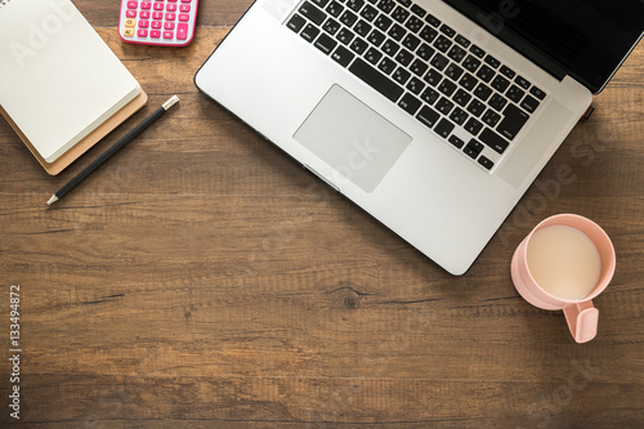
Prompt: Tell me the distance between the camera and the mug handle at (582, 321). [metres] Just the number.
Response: 0.873

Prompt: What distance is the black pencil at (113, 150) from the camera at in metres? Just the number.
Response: 0.955

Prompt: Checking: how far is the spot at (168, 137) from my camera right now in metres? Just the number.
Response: 0.965

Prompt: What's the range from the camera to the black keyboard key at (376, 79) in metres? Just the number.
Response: 0.930

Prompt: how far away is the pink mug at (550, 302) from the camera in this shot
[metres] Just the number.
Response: 0.887

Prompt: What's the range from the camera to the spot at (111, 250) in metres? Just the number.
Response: 0.951

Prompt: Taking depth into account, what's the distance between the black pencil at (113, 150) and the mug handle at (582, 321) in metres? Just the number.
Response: 0.539

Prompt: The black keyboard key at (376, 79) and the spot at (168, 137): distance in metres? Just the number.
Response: 0.244

